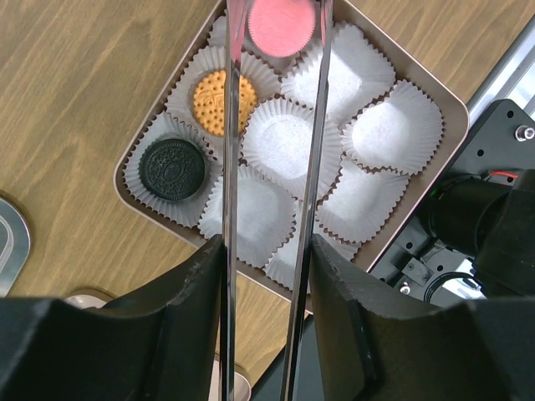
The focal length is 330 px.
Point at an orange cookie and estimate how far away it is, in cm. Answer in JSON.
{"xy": [219, 102], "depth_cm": 24.1}
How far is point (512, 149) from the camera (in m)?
0.286
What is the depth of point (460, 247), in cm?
25.7
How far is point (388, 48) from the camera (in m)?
0.224
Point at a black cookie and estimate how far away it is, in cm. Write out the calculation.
Position in the image: (171, 169)
Edge pixels: (146, 148), (199, 188)
Size in the image = sqrt((199 - 146)^2 + (188 - 148)^2) = 66 px
Physical size ≈ 4.8 cm
Distance from the camera = focal length * physical size / size in the image = 330 * 4.8 / 66 = 24.0 cm
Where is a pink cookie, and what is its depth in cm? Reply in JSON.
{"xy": [282, 32], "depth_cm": 20.2}
